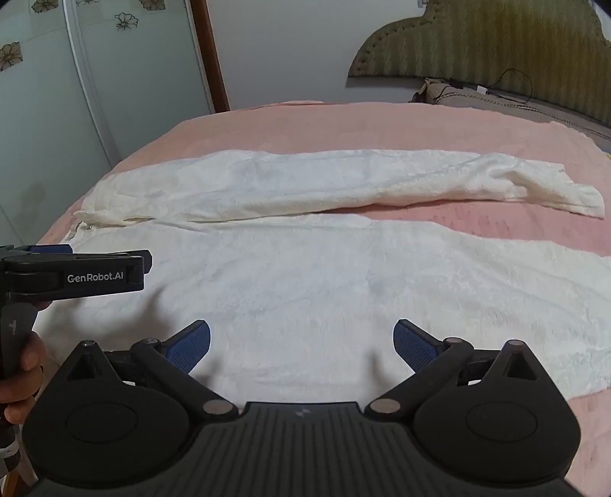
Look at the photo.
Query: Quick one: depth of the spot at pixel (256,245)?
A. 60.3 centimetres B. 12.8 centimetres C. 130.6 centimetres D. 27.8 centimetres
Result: D. 27.8 centimetres
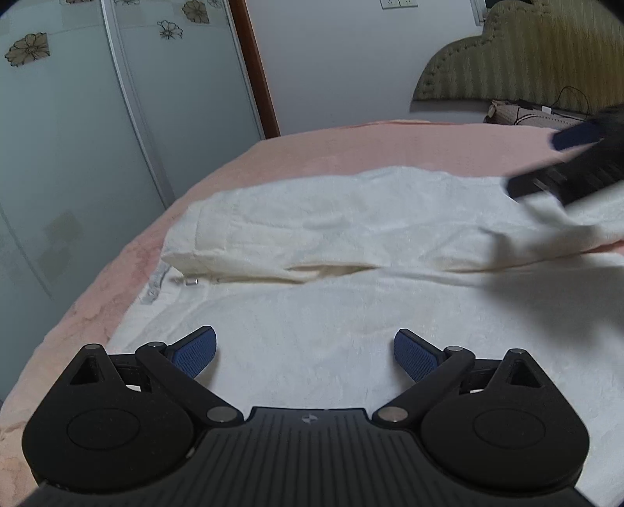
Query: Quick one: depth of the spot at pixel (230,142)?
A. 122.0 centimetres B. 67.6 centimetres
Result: A. 122.0 centimetres
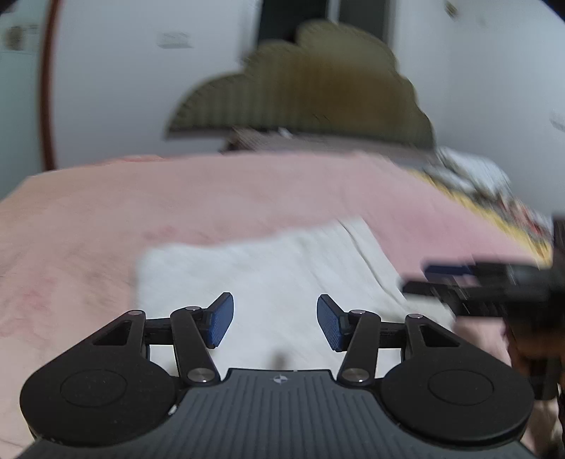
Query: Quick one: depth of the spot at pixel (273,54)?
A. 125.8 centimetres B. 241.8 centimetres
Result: A. 125.8 centimetres
